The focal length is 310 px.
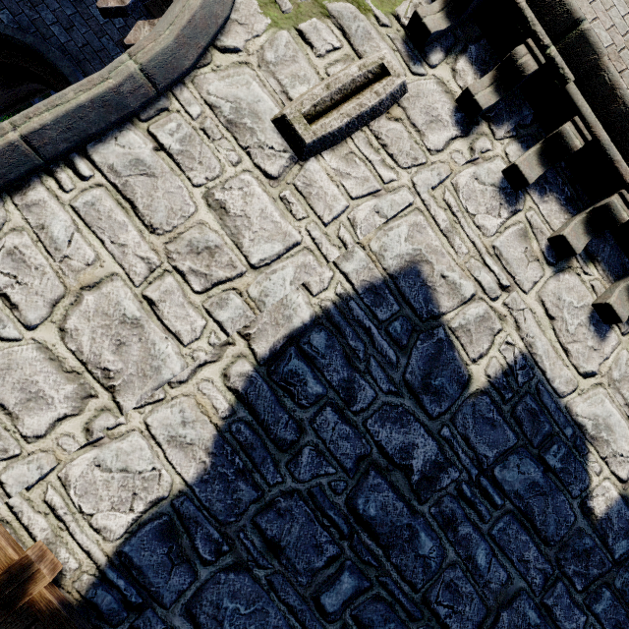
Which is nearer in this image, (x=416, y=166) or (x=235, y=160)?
(x=235, y=160)

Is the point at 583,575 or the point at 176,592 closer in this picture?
the point at 176,592

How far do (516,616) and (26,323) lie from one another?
595 cm

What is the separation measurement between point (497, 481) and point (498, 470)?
121 mm

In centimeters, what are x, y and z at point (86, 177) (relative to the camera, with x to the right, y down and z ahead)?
(-216, -130, 298)

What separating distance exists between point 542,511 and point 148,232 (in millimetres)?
5300

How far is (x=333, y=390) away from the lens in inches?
131

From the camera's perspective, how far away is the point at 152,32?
2.95 meters

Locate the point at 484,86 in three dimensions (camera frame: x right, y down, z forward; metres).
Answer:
(1.94, -2.61, 3.61)

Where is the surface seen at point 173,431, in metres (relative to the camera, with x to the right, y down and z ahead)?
(-1.36, 1.13, 3.03)

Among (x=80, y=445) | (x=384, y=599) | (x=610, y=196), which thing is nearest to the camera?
(x=80, y=445)

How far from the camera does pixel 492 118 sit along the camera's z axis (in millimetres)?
3773

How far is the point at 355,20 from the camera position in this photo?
139 inches

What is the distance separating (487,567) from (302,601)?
210 centimetres

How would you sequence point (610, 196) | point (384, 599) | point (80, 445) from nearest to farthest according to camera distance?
point (80, 445), point (384, 599), point (610, 196)

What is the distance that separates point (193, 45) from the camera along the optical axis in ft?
10.1

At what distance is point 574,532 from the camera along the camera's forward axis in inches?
147

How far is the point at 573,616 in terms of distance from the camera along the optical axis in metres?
3.67

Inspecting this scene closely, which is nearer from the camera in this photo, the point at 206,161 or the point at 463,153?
the point at 206,161

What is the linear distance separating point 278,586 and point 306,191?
4.03 metres

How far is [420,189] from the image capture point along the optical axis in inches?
140

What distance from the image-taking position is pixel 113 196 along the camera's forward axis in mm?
3014

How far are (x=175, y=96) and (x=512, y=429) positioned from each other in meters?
5.13
